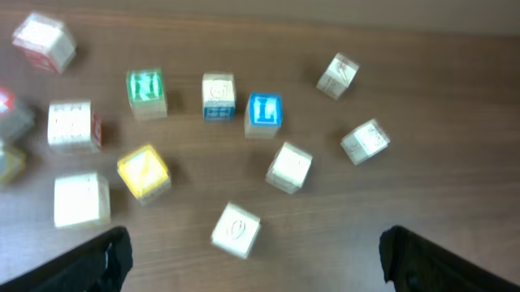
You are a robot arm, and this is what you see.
If this photo were mirrored horizontally, which would appear on the left, the yellow cube near (x=141, y=166) or the pale cube near (x=237, y=228)?
The pale cube
With the camera looking straight north, which compass direction, west or east, leads from the yellow cube near (x=141, y=166) toward the pale cube near (x=237, y=228)?
East
Going from the bottom of the image toward the top, which do you get to later: the top block near (x=219, y=96) or the pale cube near (x=237, y=228)?
The top block
